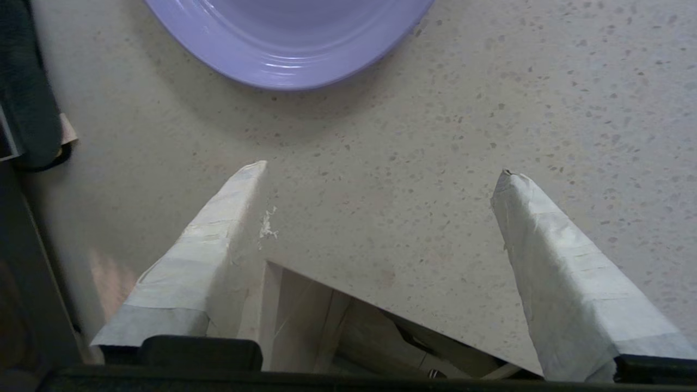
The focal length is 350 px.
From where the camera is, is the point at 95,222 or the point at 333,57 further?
the point at 95,222

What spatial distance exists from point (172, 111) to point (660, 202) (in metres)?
0.32

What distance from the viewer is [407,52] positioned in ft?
0.64

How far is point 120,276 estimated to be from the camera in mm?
388

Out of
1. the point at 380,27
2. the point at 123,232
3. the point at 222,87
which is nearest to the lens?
the point at 380,27

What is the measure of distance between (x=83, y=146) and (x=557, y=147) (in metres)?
0.38

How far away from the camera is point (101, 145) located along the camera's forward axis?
31.0cm

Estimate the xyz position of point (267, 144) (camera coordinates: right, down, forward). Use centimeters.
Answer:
(-6.0, -3.9, 25.5)

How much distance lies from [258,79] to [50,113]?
22.5cm

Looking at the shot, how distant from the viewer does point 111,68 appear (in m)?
0.27

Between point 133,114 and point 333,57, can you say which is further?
point 133,114

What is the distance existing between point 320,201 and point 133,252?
0.23 metres

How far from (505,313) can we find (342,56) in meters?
0.20

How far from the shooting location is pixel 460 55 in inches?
7.39

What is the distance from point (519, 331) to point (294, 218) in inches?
7.31

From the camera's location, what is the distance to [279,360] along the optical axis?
0.37m

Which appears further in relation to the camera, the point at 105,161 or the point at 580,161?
the point at 105,161

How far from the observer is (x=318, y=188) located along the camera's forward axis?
0.26m

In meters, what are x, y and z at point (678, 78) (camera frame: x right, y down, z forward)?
(0.151, -0.055, 0.160)

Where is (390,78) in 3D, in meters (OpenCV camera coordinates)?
(0.023, -0.070, 0.206)

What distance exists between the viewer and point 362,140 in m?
0.23

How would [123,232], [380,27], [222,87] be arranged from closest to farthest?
[380,27]
[222,87]
[123,232]

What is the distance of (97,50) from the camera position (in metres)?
0.27
